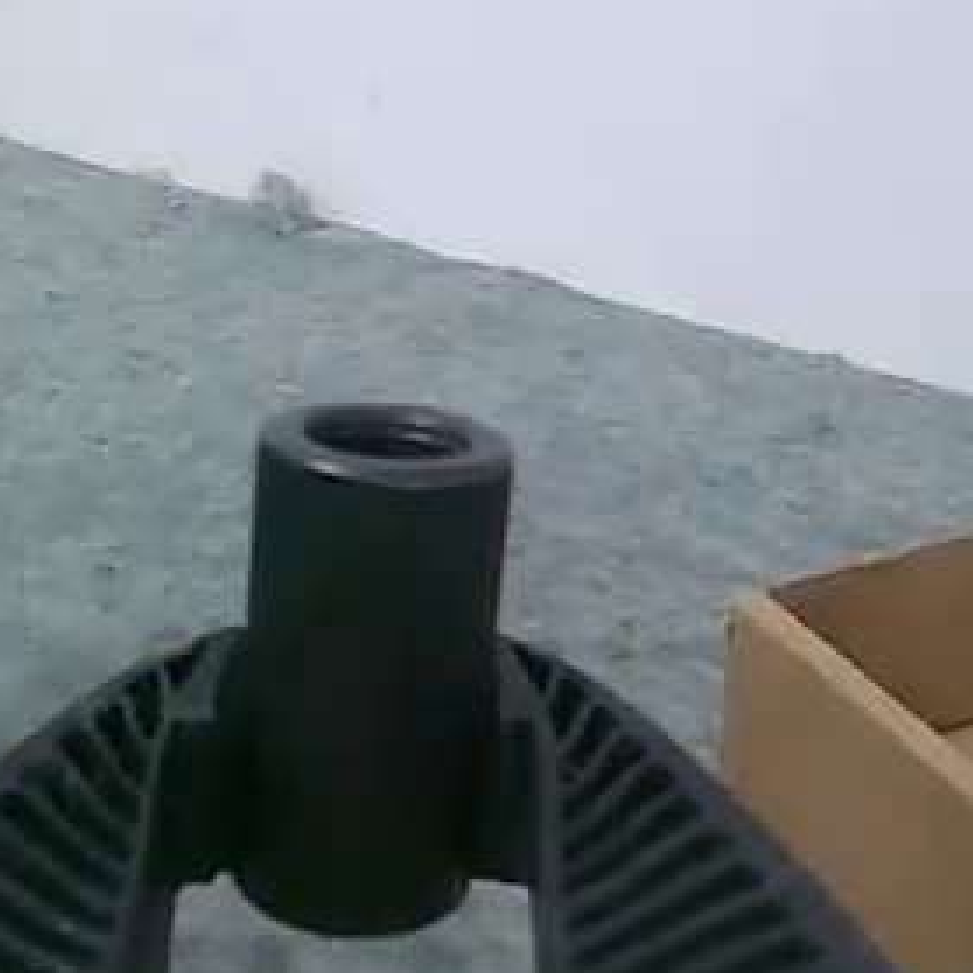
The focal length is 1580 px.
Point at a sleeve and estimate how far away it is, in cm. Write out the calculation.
Position in the image: (383, 642)
Opposite edges: (231, 664), (500, 674)
Span in the image = sqrt((500 - 231)^2 + (674 - 664)^2) = 269 px
Actual span ≈ 2.1 cm
Depth = focal length * actual span / span in the image = 1580 * 2.1 / 269 = 12.3 cm
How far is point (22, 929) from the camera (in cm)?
9.3
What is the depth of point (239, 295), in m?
0.462
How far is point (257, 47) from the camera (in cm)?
53.5
